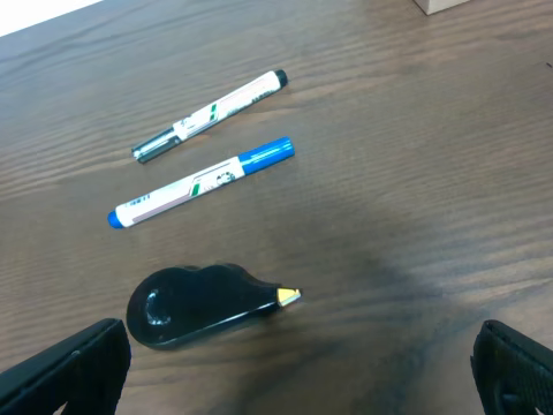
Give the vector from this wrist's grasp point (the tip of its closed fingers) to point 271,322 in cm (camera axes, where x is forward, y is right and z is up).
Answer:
(11.0, -0.7, -2.9)

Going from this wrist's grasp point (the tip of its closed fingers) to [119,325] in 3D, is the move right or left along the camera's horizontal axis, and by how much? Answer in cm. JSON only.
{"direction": "left", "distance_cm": 4.4}

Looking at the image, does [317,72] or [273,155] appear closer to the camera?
[273,155]

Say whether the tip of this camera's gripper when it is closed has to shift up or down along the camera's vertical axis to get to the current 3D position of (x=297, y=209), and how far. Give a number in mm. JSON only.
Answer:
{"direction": "up", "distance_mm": 33}

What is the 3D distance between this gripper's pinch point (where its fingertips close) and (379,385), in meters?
0.102

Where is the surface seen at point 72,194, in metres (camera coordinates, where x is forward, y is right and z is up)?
(0.313, -0.166, 0.011)

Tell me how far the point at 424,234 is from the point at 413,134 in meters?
0.078

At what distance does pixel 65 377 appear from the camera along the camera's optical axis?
0.242 ft

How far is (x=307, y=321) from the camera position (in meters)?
0.200

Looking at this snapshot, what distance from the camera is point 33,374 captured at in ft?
0.221

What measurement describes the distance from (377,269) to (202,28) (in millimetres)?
338

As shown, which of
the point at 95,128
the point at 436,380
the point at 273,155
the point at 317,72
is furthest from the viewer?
the point at 95,128

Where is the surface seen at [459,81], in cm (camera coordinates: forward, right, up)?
(26.4, 13.3, 9.2)

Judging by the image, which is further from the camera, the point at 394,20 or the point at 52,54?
the point at 52,54

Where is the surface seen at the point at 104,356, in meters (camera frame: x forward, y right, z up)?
(0.087, -0.039, -0.034)

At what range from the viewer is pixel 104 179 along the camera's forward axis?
312mm

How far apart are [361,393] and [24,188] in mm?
323

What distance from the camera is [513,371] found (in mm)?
76

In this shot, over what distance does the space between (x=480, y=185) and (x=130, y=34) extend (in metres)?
0.422

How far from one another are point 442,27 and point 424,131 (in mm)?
120

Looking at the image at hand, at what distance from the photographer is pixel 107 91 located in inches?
15.37

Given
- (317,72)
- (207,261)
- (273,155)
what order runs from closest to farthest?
1. (207,261)
2. (273,155)
3. (317,72)

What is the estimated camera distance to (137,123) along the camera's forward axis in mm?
343

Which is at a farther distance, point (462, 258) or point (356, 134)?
point (356, 134)

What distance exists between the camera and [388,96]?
0.276m

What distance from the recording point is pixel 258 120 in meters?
0.300

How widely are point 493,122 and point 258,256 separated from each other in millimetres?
175
